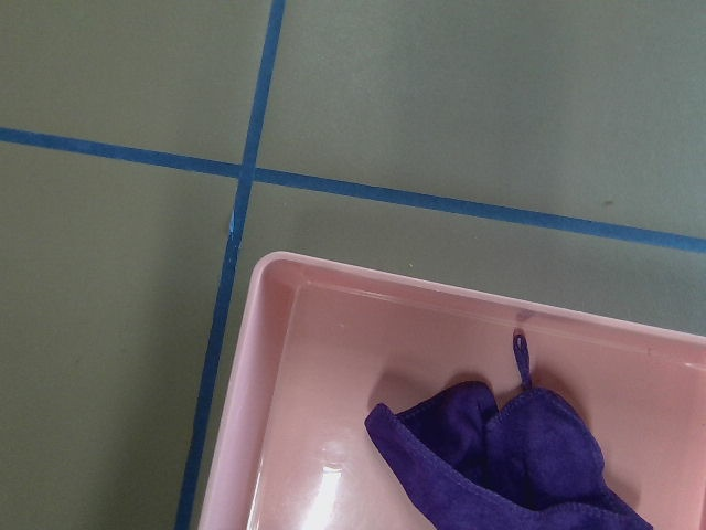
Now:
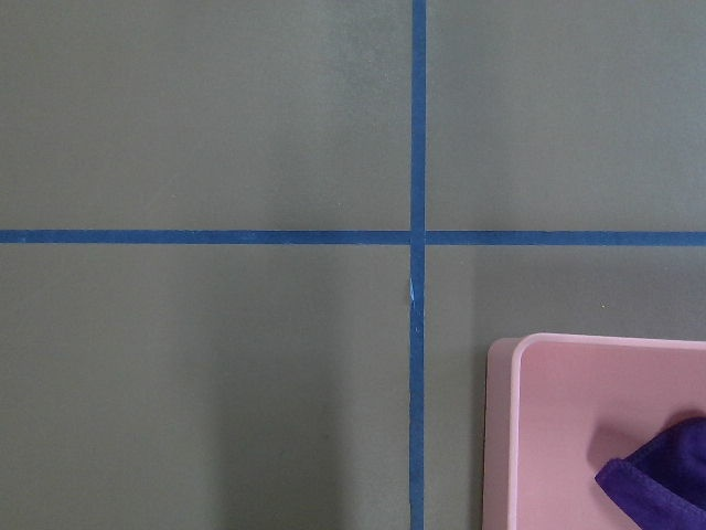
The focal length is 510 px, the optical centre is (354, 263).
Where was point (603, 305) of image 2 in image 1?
[410, 263]
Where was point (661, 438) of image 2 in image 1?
[438, 396]
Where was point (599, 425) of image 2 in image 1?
[384, 372]
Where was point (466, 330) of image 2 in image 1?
hidden
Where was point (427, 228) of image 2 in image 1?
[257, 165]
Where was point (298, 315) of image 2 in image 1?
[119, 230]
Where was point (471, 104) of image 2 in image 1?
[320, 54]
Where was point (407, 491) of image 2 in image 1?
[193, 414]
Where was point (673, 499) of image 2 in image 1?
[416, 444]
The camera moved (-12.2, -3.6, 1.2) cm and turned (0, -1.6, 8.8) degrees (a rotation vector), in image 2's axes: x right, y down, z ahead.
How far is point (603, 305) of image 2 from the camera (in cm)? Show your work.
Match in image 1: (410, 263)
Lens distortion: small
With the camera's turn undone = (410, 263) rotated by (0, 1.6, -8.8) degrees = (424, 253)
Disparity in x = 424 − 603 = -179 px
Pixels from centre = 424 − 354 = 70 px
Depth = (focal length × move right − pixels from centre × move ahead) / disparity = (510 × (-12.2) − 70 × 1.2) / (-179) = (-6222 − 84) / (-179) = -6306 / (-179) = 35.2 cm
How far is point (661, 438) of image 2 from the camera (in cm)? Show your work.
Match in image 1: (438, 396)
Lens distortion: small
With the camera's turn undone = (438, 396) rotated by (0, 1.6, -8.8) degrees = (472, 381)
Disparity in x = 472 − 661 = -189 px
Pixels from centre = 472 − 354 = 118 px
Depth = (focal length × move right − pixels from centre × move ahead) / disparity = (510 × (-12.2) − 118 × 1.2) / (-189) = (-6222 − 141.6) / (-189) = -6363.6 / (-189) = 33.7 cm
